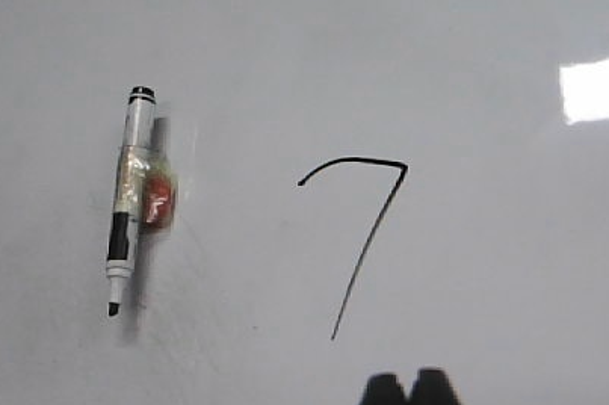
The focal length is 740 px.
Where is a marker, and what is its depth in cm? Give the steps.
Position in the image: (133, 159)
Opposite edges: (112, 315), (144, 86)
Apparent size = sqrt((144 - 112)^2 + (315 - 86)^2) = 231 px
Physical size: about 13.7 cm
Depth = focal length * physical size / apparent size = 740 * 13.7 / 231 = 43.9 cm
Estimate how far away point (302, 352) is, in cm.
37.3
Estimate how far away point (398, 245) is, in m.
0.37
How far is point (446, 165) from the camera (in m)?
0.38
